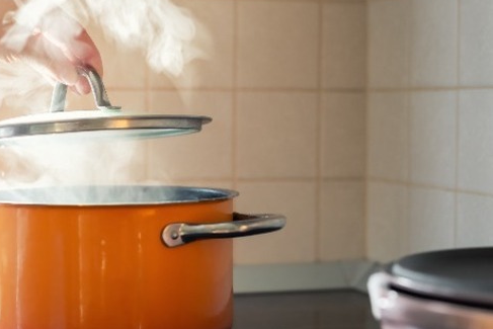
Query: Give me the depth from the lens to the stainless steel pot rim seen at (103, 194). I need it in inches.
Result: Around 56.1 in.
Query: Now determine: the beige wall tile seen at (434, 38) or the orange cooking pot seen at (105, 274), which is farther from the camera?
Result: The beige wall tile.
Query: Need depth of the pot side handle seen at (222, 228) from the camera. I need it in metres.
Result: Around 1.228 m.
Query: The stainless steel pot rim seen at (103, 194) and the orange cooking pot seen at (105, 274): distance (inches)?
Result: Around 7.8 in.
